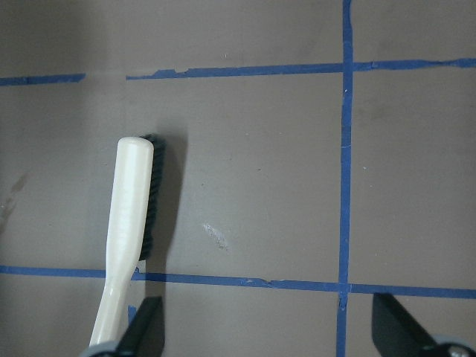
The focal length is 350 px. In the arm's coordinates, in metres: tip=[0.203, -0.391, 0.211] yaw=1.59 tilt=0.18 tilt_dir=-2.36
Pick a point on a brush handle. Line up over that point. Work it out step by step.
Brush handle: at (131, 186)
Where the gripper would land: (277, 234)
Gap right in the image ≈ -0.142 m
Gap up in the image ≈ 0.056 m
Image right, in the arm's axes = (cos(yaw), sin(yaw)) = (cos(1.59), sin(1.59)) = (-0.019, 1.000)
Image up, in the arm's axes = (-sin(yaw), cos(yaw)) = (-1.000, -0.019)
Move = gap right * image right + gap up * image up = -0.142 * (-0.019, 1.000) + 0.056 * (-1.000, -0.019) = (-0.053, -0.143) m
Goal = tip + move = (0.203, -0.391) + (-0.053, -0.143) = (0.150, -0.534) m
Length of the move = sqrt((-0.053)^2 + (-0.143)^2) = 0.153 m
Lined up already (within 0.02 m)? 0.153 >= 0.02, so no
